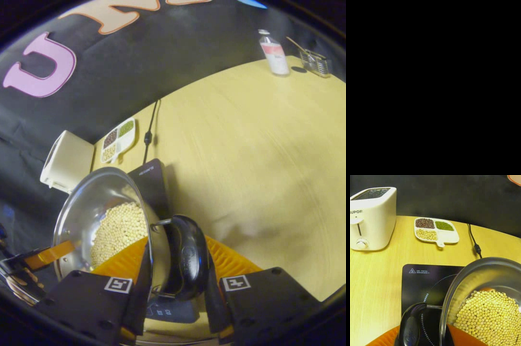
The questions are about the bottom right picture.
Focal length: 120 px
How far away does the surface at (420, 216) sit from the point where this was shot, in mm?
About 472 millimeters
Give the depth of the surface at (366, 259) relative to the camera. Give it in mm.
About 294 millimeters
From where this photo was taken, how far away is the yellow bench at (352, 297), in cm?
About 21.5 centimeters
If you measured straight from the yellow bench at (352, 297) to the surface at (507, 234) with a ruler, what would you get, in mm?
About 761 millimeters
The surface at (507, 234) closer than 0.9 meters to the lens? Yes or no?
Yes
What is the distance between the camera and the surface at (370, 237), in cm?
About 26.9 centimeters
